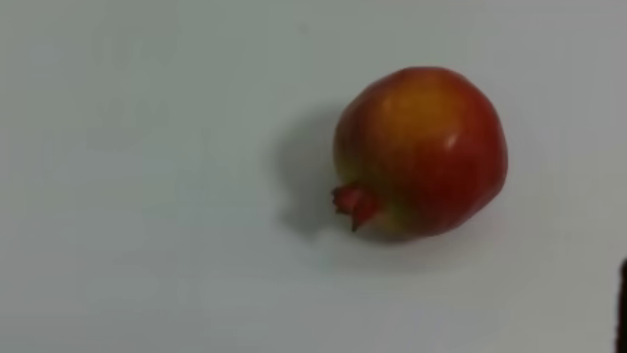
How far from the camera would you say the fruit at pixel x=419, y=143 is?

It's about 0.372 metres away.

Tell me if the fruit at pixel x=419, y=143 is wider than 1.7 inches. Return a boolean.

True

